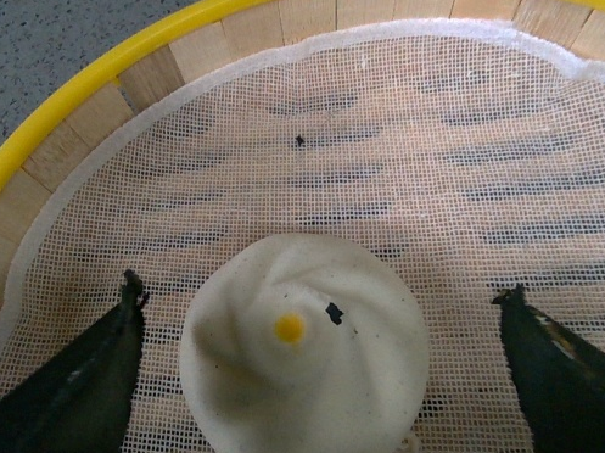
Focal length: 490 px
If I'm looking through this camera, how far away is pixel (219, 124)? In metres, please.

0.157

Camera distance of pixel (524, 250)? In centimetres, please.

13.8

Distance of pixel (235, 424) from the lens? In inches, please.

3.8

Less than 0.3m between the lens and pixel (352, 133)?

Yep

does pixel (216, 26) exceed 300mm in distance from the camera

Nope

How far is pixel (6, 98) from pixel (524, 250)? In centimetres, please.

21.8

